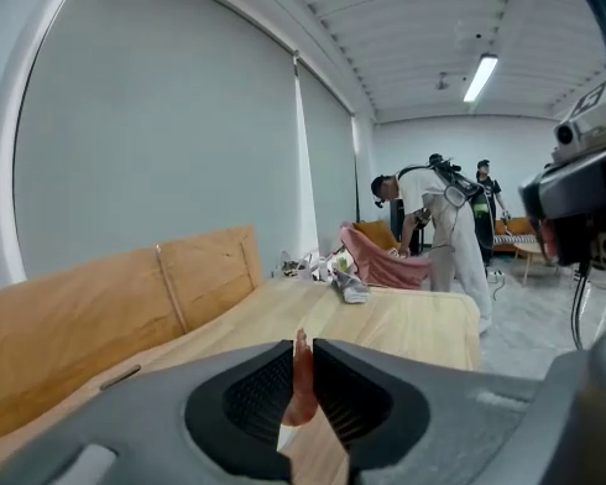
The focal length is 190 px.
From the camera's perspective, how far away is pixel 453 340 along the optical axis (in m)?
0.319

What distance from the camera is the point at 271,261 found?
4.326 feet

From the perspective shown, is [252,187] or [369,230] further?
[369,230]

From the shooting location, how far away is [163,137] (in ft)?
2.116

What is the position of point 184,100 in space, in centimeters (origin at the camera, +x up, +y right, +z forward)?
(69.2, -57.3, 70.0)

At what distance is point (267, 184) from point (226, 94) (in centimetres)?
63.3

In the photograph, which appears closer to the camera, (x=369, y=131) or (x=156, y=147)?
(x=156, y=147)

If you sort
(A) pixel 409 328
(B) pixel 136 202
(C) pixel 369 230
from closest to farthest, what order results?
(A) pixel 409 328 → (B) pixel 136 202 → (C) pixel 369 230

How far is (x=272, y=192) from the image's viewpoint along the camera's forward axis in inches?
51.99

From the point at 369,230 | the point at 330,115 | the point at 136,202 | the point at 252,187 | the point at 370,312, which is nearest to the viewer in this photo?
the point at 370,312

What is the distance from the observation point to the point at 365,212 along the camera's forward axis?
3.218 meters

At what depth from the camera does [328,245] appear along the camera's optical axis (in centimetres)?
208.4

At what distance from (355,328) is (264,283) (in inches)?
18.93

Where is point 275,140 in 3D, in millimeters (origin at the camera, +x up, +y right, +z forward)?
(775, -212, 1317)

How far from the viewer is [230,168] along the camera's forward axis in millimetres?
992

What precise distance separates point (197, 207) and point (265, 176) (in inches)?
22.26

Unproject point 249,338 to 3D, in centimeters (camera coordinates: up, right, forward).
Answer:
(-24.7, -14.0, 43.9)

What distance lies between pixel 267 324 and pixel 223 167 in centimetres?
85.7

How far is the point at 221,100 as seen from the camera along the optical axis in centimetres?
88.8

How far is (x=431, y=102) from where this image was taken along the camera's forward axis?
8.843ft

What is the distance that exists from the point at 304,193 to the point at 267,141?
60.0 cm

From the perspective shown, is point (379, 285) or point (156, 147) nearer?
point (156, 147)

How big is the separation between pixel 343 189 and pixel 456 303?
2.304 m
